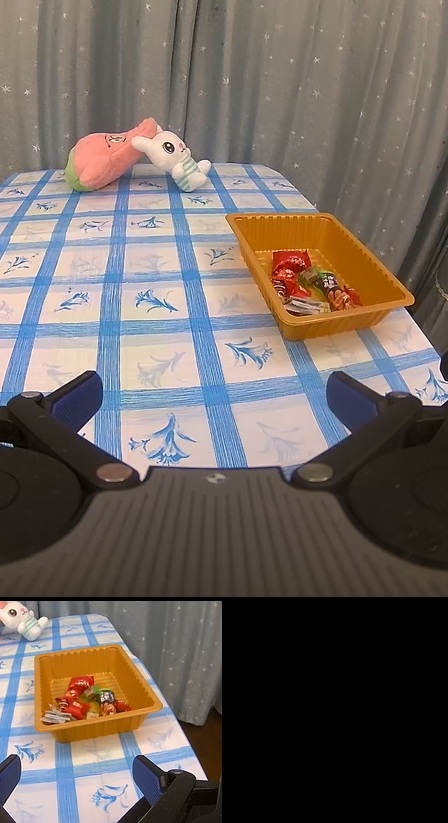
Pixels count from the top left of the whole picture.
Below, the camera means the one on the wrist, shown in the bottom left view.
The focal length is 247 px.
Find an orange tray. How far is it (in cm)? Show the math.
Position in the image: (143, 683)
Edges: (34, 701), (148, 684)
Apparent span = sqrt((148 - 34)**2 + (701 - 684)**2) = 115 px
Real span ~ 21.1 cm
Distance from the camera = focal length * real span / apparent span = 247 * 21.1 / 115 = 45.3 cm
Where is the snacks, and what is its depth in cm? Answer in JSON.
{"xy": [86, 698], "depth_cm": 52.2}
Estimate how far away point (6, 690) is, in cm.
58.3
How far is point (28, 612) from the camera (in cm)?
79.2
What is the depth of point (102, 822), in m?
0.30
